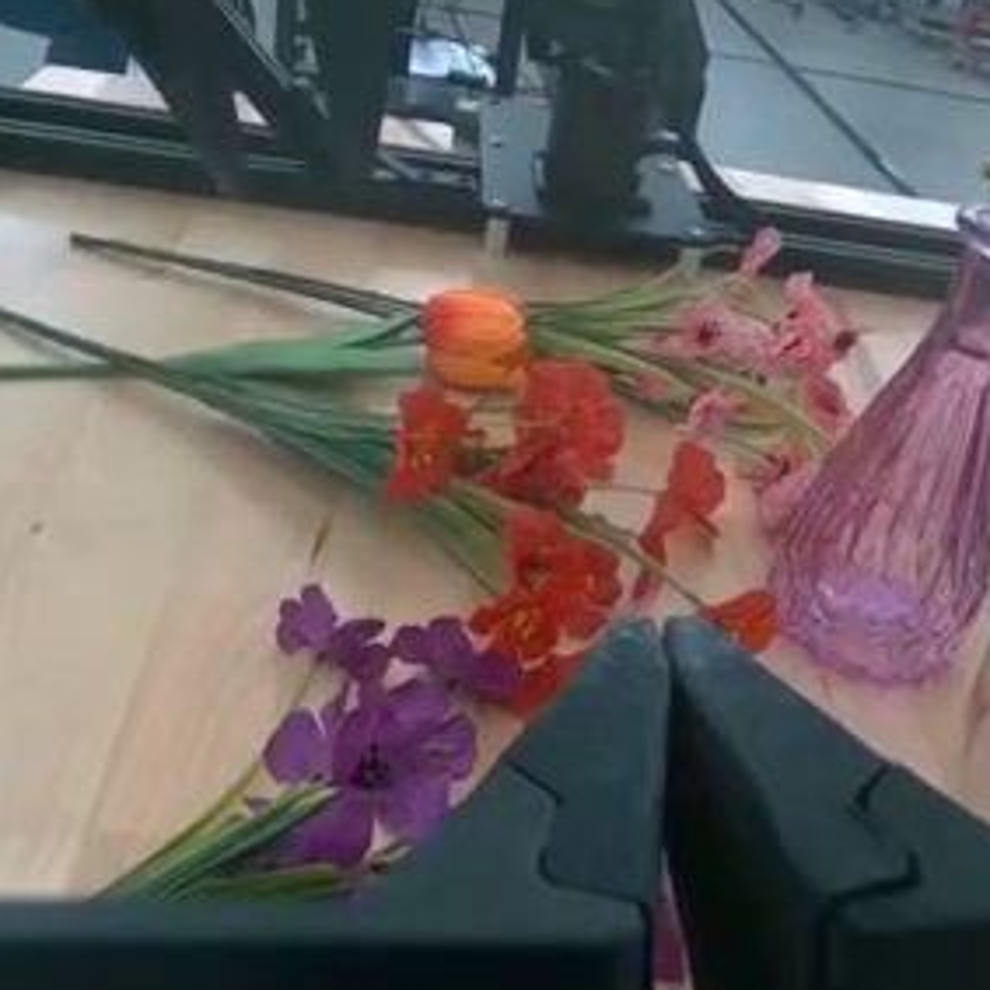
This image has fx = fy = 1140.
- Which side border of the image, left or right, has less space between it and the pink vase?
- right
- Of two statements, 'the pink vase is left of the centre' and 'the pink vase is right of the centre', which is false, the second or the first?
- the first
